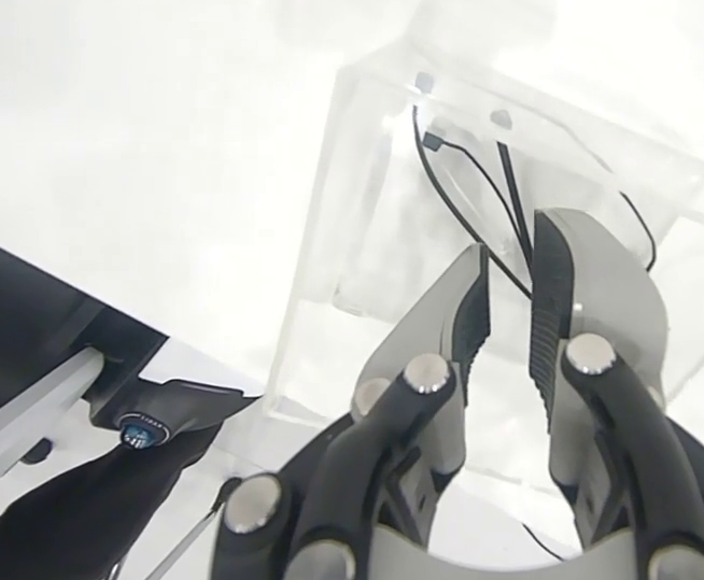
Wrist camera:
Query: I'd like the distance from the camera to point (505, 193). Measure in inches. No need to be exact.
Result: 5 in or so.
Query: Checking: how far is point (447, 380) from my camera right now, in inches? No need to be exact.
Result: It's about 3 in away.
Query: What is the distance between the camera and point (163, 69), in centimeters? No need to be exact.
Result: The camera is 14 cm from point (163, 69).
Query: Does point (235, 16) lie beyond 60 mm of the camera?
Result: yes
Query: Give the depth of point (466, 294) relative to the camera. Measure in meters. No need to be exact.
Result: About 0.10 m from the camera.
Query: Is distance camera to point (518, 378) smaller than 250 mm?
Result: yes
